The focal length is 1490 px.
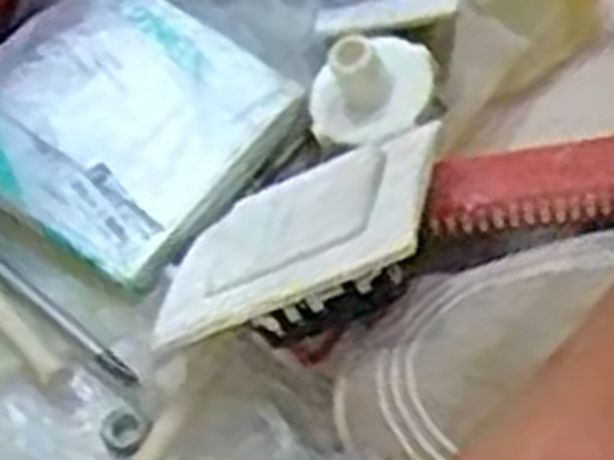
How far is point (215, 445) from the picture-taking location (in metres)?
0.442

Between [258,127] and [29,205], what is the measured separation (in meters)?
0.079

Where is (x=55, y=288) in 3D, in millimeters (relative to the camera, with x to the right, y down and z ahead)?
(-81, 19, 489)

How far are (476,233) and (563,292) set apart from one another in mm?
56

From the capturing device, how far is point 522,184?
0.469 metres

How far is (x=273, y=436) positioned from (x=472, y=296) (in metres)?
0.071

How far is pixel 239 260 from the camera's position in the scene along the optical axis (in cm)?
44.1

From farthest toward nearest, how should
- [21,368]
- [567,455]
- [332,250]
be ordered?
[21,368], [332,250], [567,455]

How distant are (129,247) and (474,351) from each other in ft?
0.415

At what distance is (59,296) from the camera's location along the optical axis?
0.488 metres

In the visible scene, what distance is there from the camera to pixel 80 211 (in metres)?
0.486

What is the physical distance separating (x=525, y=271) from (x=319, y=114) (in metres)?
0.101

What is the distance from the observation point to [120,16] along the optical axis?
1.685 ft

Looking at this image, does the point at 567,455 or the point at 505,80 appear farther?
the point at 505,80

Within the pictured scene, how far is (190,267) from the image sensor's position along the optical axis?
1.501 ft

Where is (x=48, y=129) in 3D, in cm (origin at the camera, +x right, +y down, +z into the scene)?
(-8.5, -3.3, 49.6)

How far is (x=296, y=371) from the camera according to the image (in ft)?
1.487

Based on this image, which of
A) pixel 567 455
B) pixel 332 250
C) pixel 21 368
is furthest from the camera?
pixel 21 368

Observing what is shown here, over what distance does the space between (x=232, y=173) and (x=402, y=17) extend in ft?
0.260

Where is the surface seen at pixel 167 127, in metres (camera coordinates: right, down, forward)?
(-0.045, -0.034, 0.494)

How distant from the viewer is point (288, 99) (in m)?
0.499

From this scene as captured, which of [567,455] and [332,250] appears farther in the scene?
[332,250]

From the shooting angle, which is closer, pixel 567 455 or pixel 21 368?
pixel 567 455
